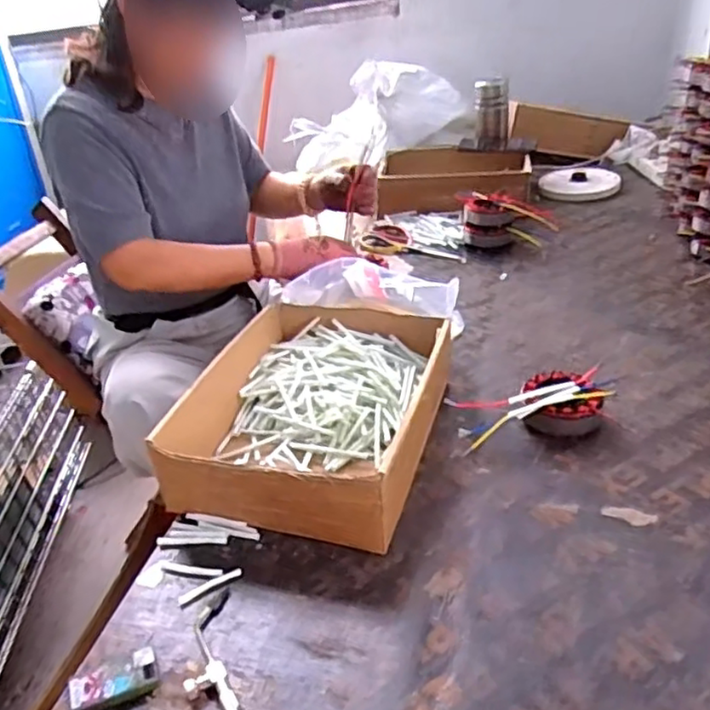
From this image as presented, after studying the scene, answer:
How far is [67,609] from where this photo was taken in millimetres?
1341

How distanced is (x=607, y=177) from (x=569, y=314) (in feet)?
1.812

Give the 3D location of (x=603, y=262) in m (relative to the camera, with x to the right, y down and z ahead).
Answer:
(0.411, -0.154, 1.142)

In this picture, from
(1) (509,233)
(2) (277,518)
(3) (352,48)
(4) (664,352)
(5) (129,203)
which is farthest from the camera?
(3) (352,48)

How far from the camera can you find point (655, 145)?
1.429m

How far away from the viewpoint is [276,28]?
1.975m

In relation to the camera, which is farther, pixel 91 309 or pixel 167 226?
pixel 91 309

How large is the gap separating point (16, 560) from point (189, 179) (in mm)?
744

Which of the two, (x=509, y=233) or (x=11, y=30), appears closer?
(x=509, y=233)

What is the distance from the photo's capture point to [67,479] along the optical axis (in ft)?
4.603

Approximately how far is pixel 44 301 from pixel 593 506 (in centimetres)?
97.4

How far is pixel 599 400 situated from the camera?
2.434 feet

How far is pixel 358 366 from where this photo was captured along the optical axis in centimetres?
80.6

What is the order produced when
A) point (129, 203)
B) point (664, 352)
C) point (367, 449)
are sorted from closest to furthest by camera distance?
1. point (367, 449)
2. point (664, 352)
3. point (129, 203)

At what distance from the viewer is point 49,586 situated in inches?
53.26

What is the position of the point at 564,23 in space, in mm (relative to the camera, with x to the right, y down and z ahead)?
(566, -898, 1848)

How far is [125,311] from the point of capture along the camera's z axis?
42.46 inches

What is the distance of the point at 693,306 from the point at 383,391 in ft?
1.655

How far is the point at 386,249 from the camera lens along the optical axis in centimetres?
121.3

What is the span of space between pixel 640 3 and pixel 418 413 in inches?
63.15

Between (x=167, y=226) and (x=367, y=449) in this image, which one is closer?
(x=367, y=449)

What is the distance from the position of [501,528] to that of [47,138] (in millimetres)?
840

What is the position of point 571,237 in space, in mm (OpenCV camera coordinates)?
(385, -210, 1220)
